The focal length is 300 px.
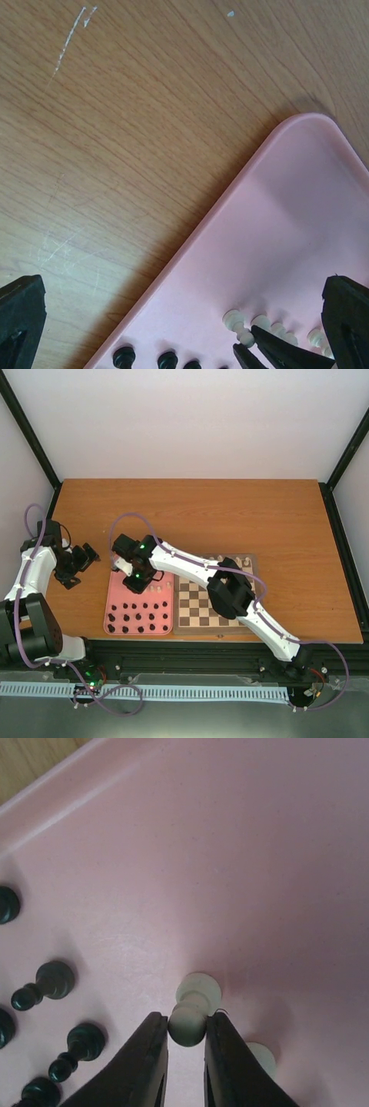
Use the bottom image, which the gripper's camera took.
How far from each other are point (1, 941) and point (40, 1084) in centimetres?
6.6

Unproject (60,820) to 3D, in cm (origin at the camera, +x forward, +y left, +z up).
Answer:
(10.9, 4.5, 3.7)

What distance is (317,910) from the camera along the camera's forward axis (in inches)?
3.80

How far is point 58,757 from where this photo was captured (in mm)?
109

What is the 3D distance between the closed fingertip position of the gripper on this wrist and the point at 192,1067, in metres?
0.032

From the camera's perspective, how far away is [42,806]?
0.347ft

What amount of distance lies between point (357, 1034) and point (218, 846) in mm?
79

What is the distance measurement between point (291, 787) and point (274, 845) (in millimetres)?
18

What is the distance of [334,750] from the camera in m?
0.087

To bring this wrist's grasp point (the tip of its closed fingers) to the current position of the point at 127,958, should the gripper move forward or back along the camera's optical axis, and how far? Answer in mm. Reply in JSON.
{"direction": "forward", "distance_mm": 20}

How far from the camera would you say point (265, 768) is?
0.092 meters

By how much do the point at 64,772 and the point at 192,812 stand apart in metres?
0.043

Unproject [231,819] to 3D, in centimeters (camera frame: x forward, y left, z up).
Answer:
(9.7, -1.5, 3.3)

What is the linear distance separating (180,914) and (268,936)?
0.102 ft

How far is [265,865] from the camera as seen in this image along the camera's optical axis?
98 mm

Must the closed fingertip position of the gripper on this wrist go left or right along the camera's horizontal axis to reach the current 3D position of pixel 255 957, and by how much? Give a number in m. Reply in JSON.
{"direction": "right", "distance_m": 0.023}

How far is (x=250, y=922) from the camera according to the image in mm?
102

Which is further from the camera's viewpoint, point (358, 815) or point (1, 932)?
point (1, 932)

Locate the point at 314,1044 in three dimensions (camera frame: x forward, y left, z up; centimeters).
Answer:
(10.5, -4.6, -4.3)

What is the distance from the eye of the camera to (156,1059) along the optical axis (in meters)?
0.074

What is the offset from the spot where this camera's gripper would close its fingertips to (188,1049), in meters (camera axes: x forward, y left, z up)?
(0.021, 0.000, -0.016)

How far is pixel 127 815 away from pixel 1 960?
0.083 metres

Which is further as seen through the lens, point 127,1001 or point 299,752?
point 127,1001

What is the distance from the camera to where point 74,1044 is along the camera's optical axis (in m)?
0.118

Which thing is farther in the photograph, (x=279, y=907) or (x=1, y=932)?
(x=1, y=932)
